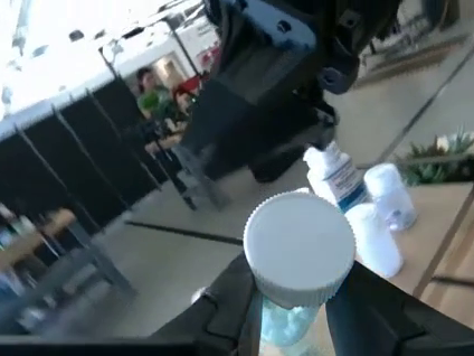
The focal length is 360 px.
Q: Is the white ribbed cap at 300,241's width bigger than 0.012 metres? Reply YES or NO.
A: YES
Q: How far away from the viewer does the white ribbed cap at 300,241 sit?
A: The camera is 8.4 centimetres from the white ribbed cap at 300,241.
